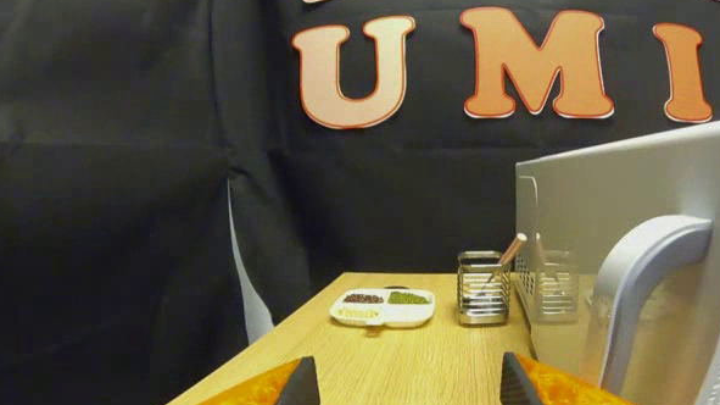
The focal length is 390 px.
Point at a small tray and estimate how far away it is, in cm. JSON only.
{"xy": [379, 314], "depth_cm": 57.0}
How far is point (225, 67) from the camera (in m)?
0.943
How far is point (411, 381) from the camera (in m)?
0.376
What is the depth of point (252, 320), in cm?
101.5
